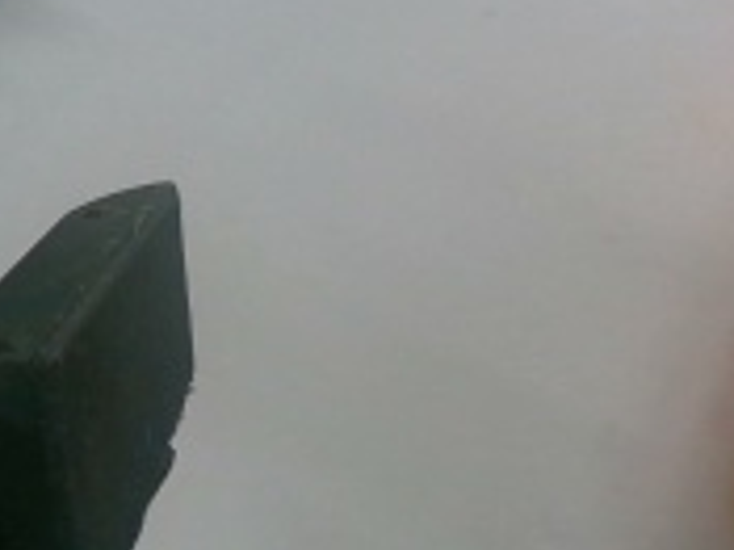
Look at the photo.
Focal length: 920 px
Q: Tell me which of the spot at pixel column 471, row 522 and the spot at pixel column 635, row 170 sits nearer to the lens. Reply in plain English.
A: The spot at pixel column 471, row 522 is in front.
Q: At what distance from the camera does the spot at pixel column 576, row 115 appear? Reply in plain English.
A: Roughly 24.6 cm.
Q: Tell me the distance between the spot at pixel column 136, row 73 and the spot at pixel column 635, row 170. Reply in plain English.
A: They're about 14.2 cm apart.
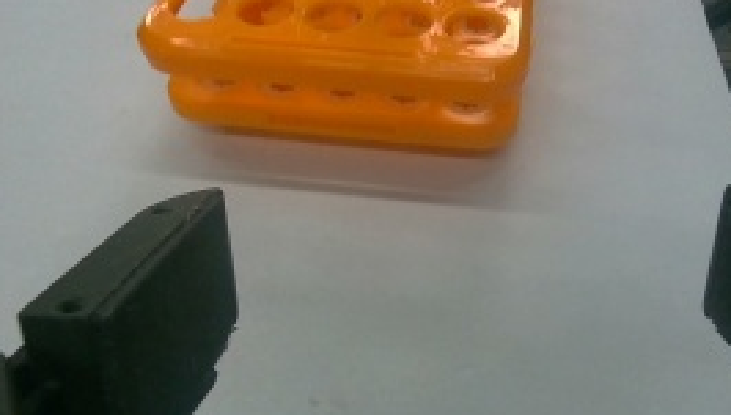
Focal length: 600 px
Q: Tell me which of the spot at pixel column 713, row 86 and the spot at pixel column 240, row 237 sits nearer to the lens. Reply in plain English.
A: The spot at pixel column 240, row 237 is in front.
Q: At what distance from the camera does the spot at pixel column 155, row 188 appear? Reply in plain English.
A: Roughly 21.8 cm.
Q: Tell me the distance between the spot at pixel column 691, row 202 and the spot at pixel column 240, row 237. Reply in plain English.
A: They're about 15.3 cm apart.
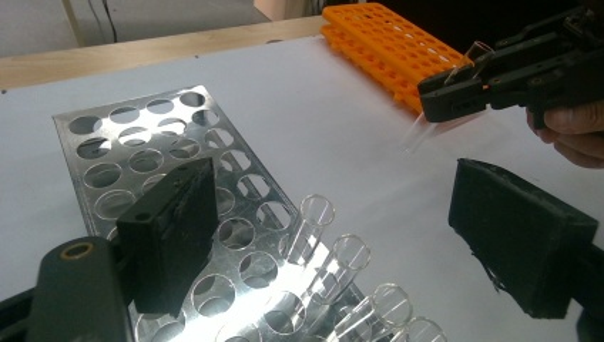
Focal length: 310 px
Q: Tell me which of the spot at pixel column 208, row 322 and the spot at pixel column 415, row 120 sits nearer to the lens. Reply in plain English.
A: The spot at pixel column 208, row 322 is in front.
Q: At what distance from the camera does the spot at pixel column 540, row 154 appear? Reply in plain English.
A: Roughly 38.8 cm.
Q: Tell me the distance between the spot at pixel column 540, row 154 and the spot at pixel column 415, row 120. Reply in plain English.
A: They're about 16.4 cm apart.
